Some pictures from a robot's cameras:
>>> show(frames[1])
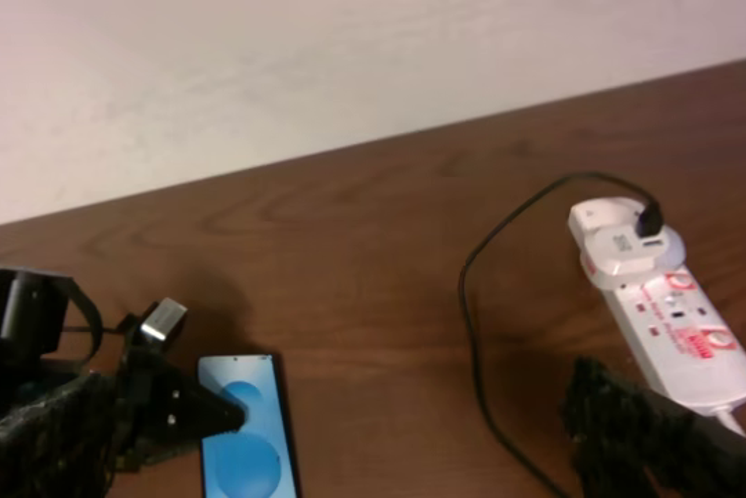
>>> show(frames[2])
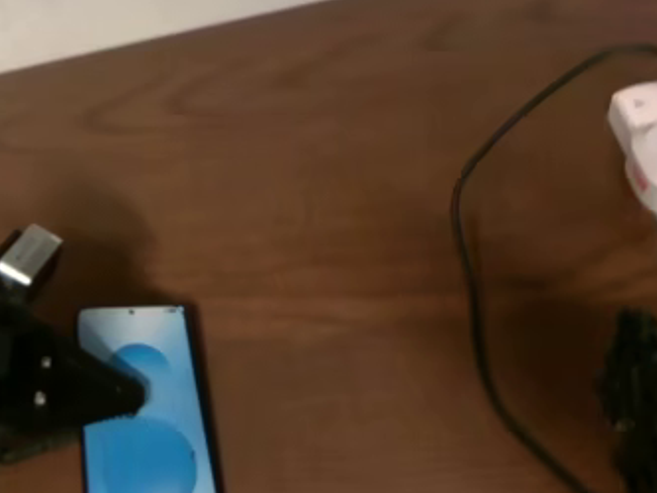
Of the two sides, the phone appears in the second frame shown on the left.
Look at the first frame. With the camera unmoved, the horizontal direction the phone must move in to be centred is right.
